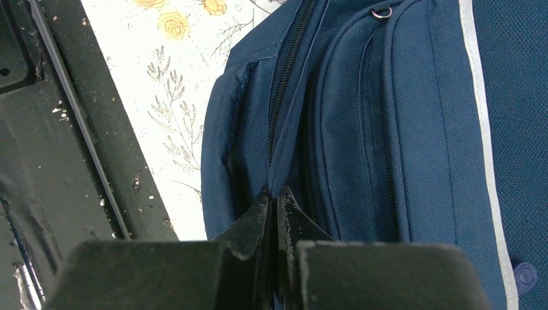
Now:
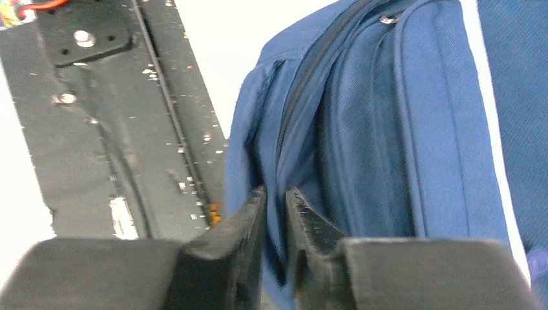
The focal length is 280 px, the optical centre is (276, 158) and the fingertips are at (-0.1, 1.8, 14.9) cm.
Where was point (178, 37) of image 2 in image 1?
[98, 64]
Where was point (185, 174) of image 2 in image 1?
[110, 229]
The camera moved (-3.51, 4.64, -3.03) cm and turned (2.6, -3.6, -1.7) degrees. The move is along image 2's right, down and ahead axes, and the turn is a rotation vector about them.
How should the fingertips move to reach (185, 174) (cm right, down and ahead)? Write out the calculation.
Same point in image 1: (110, 229)
Lens distortion: small
Corrected for the turn = (110, 229) rotated by (-2.6, 3.6, 1.7) degrees = (129, 235)
Shift in y = 235 - 174 = 61 px
Pixels from centre = 235 - 158 = 77 px
Depth = (focal length * move down - pixels from centre * move ahead) / shift = (280 * 4.64 - 77 * (-3.03)) / 61 = (1299.2 - (-233.31)) / 61 = 1532.51 / 61 = 25.1 cm
Right of the camera = (x - centre x) * depth / focal length = (185 - 276) * 25.1 / 280 = -8.2 cm
Down from the camera = (y - centre y) * depth / focal length = (174 - 158) * 25.1 / 280 = 1.4 cm
Offset = (right, down, depth) - fingertips = (-8.2, 1.4, 25.1) - (-0.1, 1.8, 14.9) = (-8.1, -0.4, 10.2) cm
If I closed now, would that point be between the fingertips? no
